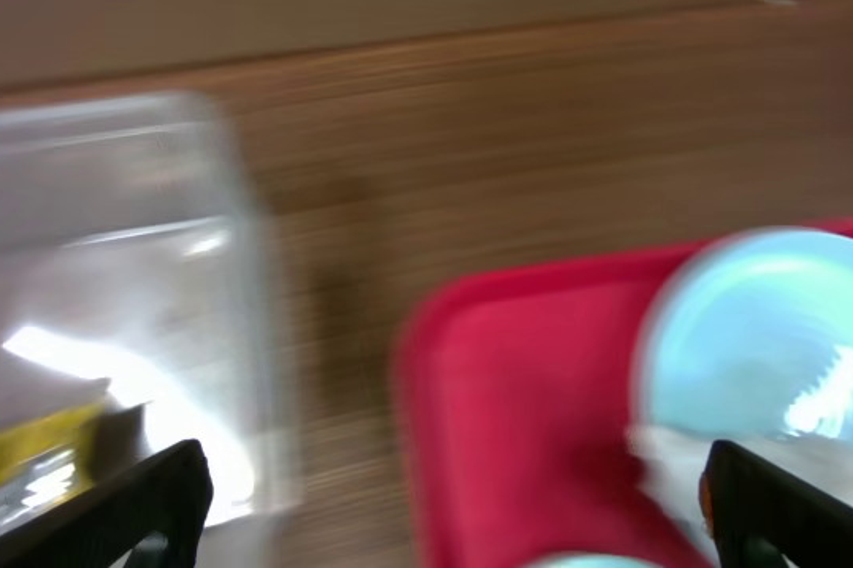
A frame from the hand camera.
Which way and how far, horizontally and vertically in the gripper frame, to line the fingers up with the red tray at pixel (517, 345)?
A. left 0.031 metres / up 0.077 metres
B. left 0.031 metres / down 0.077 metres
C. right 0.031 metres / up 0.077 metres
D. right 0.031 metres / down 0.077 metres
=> D. right 0.031 metres / down 0.077 metres
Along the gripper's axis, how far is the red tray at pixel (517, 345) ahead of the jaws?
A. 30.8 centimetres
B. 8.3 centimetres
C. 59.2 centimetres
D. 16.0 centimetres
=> D. 16.0 centimetres
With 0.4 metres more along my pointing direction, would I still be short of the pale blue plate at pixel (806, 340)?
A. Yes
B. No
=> B. No
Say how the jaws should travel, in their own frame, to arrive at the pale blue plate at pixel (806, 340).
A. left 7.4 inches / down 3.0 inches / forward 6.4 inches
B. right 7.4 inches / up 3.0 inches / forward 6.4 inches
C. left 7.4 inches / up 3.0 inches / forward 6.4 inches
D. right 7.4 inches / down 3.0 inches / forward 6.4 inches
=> D. right 7.4 inches / down 3.0 inches / forward 6.4 inches
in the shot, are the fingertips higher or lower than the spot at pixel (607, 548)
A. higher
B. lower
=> A. higher
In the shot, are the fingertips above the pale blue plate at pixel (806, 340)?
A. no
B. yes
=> A. no
